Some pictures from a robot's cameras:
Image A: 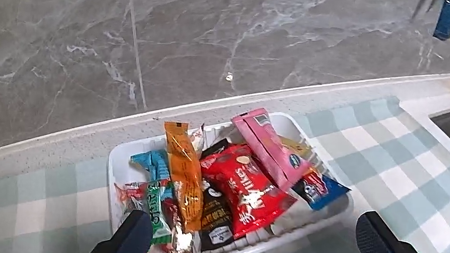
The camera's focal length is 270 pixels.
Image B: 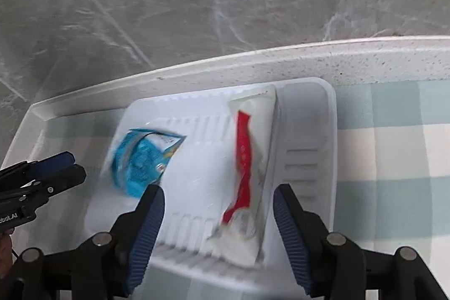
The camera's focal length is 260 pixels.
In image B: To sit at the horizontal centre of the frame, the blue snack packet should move right.
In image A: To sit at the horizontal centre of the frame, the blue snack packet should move left.
